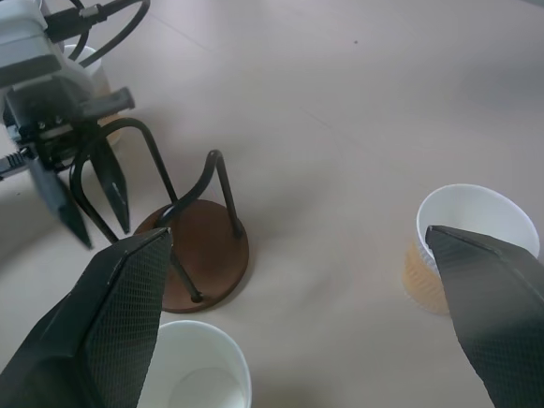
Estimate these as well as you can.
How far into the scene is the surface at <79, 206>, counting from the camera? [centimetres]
22.6 cm
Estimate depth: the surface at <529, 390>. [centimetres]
6.6 cm
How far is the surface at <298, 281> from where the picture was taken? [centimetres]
30.0 cm
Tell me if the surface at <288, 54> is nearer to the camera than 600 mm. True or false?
true
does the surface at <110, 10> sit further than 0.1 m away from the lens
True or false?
true
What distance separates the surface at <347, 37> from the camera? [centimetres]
49.3 cm
